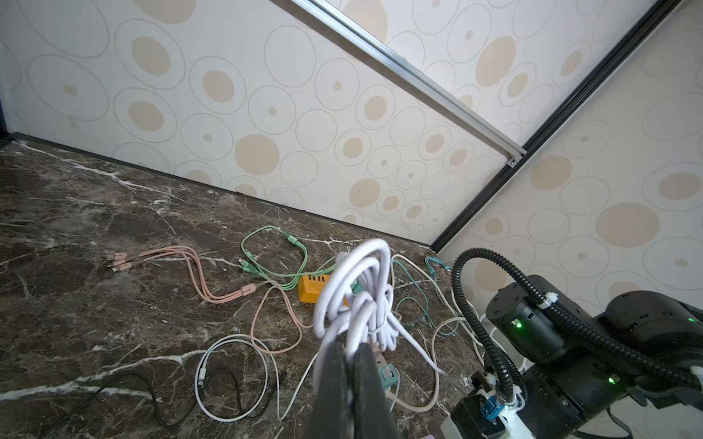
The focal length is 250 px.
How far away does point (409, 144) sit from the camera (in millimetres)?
712

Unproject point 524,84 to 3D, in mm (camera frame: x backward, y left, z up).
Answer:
(-673, -486, 349)

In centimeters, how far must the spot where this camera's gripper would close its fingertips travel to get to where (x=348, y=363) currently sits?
1.3

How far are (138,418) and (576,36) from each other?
110.2cm

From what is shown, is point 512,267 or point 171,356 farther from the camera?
point 171,356

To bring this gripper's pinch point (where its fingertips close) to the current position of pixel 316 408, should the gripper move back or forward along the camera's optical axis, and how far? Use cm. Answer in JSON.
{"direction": "back", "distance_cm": 3.0}

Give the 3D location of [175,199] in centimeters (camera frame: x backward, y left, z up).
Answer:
(-51.4, 36.2, 4.0)

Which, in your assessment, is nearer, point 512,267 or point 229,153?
point 512,267

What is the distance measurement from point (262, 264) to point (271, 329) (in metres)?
0.134

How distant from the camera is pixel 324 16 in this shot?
17.68 inches

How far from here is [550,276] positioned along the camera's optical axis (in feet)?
2.315

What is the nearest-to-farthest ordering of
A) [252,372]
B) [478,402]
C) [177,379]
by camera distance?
[478,402]
[177,379]
[252,372]

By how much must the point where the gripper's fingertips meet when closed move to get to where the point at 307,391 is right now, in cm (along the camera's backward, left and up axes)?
(-29.0, 6.4, -20.0)

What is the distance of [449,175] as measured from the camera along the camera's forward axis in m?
0.822

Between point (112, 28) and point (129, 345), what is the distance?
1.571 feet

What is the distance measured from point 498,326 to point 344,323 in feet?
0.833

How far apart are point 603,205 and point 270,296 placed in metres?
0.855

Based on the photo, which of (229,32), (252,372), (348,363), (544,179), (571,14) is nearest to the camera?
(348,363)

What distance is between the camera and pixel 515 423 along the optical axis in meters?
0.245

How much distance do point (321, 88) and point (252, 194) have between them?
31.9cm

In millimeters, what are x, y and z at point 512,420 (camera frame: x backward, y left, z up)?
(-245, -165, -187)

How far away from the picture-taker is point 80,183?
434mm

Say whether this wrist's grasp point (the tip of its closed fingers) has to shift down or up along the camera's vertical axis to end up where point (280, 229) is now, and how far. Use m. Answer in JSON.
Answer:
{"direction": "up", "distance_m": 0.030}

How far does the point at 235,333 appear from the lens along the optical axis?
39.1 cm

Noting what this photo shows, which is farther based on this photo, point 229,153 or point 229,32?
point 229,153

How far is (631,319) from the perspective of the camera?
0.759 ft

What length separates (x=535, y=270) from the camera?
2.429 feet
